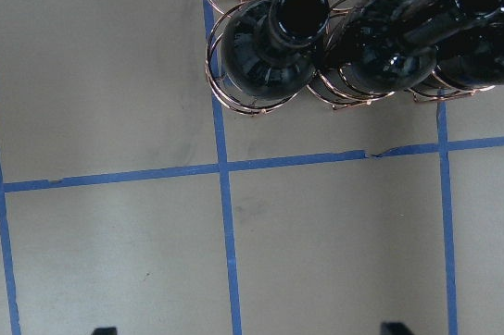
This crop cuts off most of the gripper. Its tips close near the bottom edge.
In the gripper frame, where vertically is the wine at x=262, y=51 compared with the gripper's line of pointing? 125mm up
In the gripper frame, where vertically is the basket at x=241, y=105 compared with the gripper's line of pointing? 105mm up
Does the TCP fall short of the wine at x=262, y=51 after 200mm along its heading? nope
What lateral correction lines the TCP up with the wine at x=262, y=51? 17mm to the right
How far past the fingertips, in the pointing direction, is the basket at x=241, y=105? 303mm
